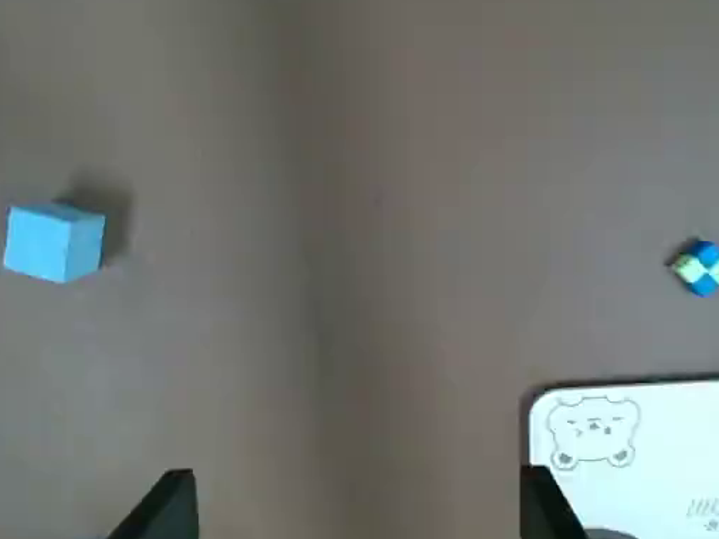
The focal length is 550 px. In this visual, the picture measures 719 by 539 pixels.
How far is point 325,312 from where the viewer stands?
574mm

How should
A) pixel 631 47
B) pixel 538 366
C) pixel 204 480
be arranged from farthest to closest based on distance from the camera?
pixel 204 480 > pixel 538 366 > pixel 631 47

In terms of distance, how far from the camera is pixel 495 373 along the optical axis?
0.573 metres

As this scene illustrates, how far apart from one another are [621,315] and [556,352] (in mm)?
77

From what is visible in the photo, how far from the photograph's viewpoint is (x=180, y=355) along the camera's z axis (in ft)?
1.954

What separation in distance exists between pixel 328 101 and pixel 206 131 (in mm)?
123

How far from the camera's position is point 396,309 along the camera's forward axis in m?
0.567

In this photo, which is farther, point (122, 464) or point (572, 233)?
point (122, 464)

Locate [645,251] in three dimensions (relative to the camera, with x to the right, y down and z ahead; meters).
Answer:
(0.289, -0.018, 0.536)

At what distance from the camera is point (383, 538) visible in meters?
0.622

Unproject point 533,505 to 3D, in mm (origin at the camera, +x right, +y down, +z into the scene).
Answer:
(38, 52, 117)

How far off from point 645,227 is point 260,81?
404mm

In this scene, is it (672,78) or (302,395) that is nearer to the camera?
(672,78)

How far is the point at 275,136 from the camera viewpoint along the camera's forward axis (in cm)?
54.2

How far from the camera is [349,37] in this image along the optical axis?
20.38 inches

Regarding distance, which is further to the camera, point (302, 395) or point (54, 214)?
point (302, 395)

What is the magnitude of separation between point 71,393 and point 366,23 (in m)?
0.496

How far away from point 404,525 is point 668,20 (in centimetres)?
58.6

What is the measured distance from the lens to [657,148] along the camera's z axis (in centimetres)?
51.5

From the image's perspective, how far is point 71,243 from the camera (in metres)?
0.525

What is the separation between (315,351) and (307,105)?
0.816ft

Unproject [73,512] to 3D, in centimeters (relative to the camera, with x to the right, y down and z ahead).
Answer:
(-32.9, 28.0, 64.4)

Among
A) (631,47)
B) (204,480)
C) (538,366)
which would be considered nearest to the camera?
(631,47)
